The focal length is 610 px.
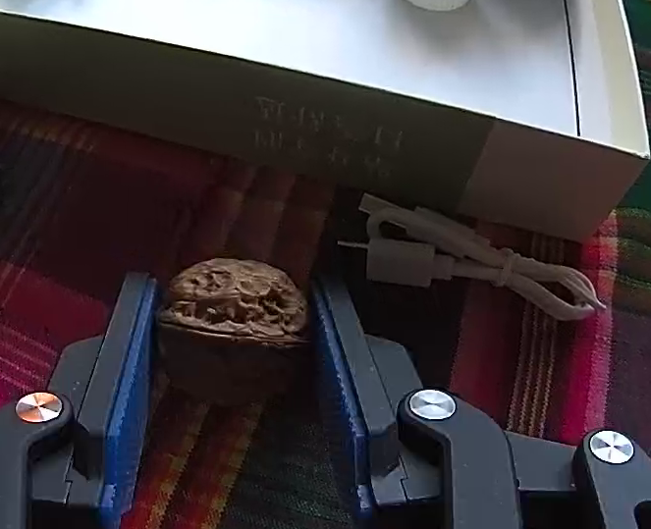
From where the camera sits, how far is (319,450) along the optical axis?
120mm

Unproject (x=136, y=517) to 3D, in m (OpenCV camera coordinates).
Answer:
(-0.035, 0.052, 0.110)

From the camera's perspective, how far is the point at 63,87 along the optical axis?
0.457ft

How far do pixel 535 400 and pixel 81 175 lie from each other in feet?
0.41

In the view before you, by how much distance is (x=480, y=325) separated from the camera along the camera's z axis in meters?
0.14

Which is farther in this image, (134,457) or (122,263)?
(122,263)

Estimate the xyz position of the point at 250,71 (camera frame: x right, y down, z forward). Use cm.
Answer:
(-1.5, -4.0, 11.9)

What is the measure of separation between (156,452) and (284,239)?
0.06 meters

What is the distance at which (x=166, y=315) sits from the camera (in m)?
0.11

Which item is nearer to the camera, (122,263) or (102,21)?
(122,263)

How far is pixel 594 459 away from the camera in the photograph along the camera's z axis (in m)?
0.07

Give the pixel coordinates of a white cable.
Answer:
(466,261)

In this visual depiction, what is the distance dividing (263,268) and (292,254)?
0.080 feet

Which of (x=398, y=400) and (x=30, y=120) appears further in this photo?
(x=30, y=120)

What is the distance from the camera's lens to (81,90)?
0.454ft

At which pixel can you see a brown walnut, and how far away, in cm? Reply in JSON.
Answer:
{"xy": [233, 317], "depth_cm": 10.9}

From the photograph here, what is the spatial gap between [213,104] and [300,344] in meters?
0.06

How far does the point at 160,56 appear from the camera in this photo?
12.1 cm

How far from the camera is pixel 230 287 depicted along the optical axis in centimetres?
11.0
